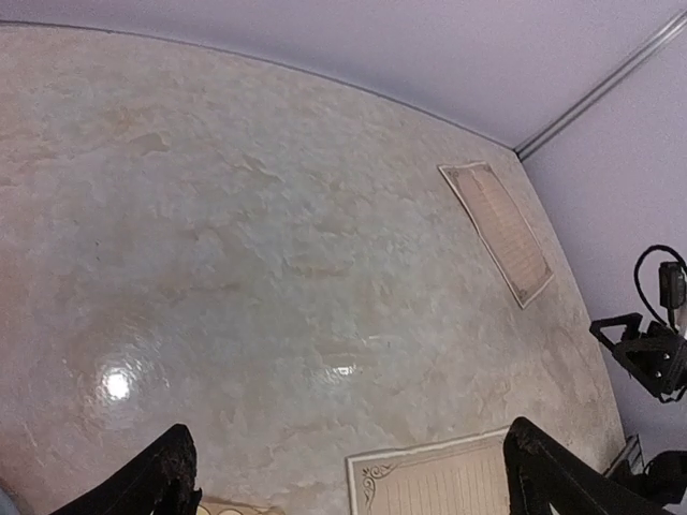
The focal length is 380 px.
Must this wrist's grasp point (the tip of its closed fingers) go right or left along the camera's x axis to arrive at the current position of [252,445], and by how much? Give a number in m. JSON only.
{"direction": "left", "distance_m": 0.070}

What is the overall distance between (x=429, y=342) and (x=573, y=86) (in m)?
0.695

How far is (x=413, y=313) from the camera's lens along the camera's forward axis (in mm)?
403

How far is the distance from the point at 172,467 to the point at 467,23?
660mm

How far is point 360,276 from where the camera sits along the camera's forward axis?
387 millimetres

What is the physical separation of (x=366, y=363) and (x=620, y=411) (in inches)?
27.30

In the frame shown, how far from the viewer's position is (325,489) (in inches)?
10.38

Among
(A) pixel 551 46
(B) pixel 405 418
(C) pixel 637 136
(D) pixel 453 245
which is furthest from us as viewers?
(C) pixel 637 136

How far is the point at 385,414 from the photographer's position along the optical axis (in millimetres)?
326

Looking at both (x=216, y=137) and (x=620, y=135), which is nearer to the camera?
(x=216, y=137)

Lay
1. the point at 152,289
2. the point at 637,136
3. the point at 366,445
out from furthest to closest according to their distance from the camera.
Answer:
the point at 637,136 → the point at 366,445 → the point at 152,289

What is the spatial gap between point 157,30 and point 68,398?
0.462 meters

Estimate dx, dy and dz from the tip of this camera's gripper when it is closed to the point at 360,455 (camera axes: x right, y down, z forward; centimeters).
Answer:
(1.2, 11.7, 19.9)

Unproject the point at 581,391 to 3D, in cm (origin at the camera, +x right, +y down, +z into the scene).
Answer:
(39.9, 22.4, 52.7)

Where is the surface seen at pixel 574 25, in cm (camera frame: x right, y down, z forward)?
(42.9, -43.5, 52.3)

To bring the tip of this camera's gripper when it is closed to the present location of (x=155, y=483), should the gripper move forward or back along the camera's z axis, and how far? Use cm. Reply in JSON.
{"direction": "back", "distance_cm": 2.4}

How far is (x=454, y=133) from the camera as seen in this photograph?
0.679 m

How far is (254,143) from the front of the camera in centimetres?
39.7

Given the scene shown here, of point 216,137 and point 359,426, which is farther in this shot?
point 216,137

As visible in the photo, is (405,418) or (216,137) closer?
(405,418)

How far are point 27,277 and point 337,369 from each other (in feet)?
0.884

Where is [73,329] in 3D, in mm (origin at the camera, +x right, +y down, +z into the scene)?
(-195, 52, 222)

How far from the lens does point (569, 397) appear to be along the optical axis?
0.498 metres

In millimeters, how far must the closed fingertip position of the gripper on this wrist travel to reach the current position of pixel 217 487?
195

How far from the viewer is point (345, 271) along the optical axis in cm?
38.0

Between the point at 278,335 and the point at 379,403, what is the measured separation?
11.2 cm

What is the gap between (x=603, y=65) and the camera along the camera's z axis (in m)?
0.625
